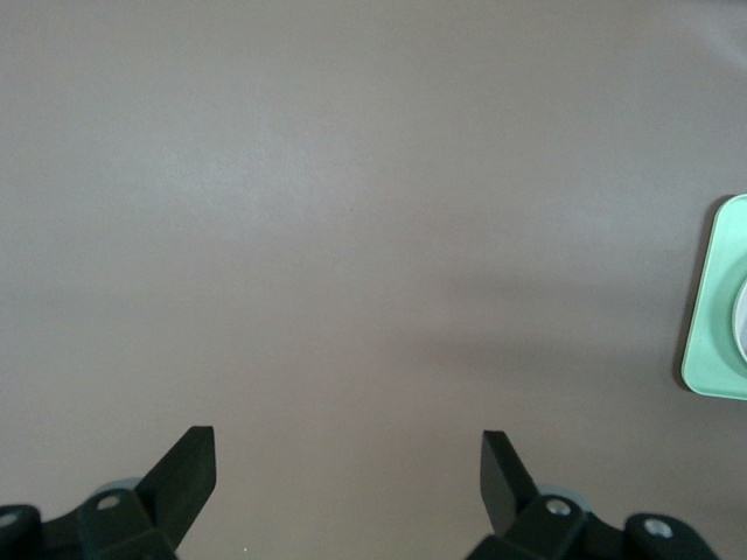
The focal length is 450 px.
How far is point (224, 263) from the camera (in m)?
0.598
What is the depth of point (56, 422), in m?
0.631
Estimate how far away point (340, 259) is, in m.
0.595
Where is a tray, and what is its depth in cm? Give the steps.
Location: (712, 303)
Endpoints: (713, 221), (713, 396)
Size in the image = 396 − 221 = 175 px
Real size ≈ 23.2 cm
Distance from the camera = focal length × real size / size in the image = 450 × 23.2 / 175 = 59.7 cm
